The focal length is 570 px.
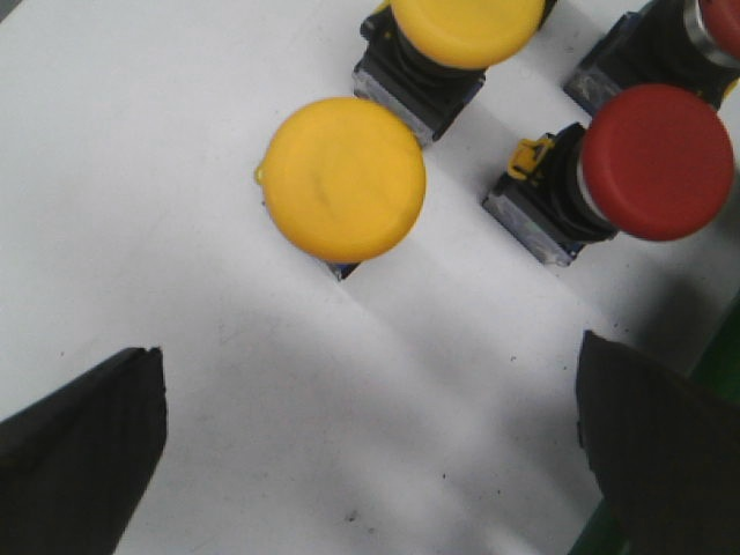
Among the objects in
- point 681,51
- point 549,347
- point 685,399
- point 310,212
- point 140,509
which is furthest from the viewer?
point 549,347

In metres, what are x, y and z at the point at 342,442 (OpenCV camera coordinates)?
(-0.010, 0.066, 0.197)

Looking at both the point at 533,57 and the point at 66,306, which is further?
the point at 533,57

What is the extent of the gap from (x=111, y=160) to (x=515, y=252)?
0.480 ft

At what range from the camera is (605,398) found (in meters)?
0.094

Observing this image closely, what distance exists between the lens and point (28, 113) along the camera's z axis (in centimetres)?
19.3

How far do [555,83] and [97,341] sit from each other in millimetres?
189

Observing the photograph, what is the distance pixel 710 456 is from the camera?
0.070 meters

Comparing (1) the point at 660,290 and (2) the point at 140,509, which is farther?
(1) the point at 660,290

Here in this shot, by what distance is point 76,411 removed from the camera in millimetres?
74

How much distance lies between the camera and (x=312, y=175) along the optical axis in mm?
128

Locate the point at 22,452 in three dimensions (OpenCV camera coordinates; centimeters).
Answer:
(-3.9, 2.3, 6.4)

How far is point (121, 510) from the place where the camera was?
0.083m

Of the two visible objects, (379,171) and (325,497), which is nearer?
(379,171)

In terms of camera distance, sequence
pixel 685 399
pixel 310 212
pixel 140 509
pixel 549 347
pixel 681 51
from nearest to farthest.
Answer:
pixel 685 399
pixel 310 212
pixel 681 51
pixel 140 509
pixel 549 347

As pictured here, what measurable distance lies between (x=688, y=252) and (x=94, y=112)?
0.223m

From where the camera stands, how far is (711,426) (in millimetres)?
70

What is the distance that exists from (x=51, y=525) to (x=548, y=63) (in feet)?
0.694

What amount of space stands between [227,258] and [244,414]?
5.4 cm

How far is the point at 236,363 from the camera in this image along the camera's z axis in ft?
0.639

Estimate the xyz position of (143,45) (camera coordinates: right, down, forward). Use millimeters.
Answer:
(-79, -72, 200)

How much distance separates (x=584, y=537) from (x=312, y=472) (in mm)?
89

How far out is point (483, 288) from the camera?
0.207m
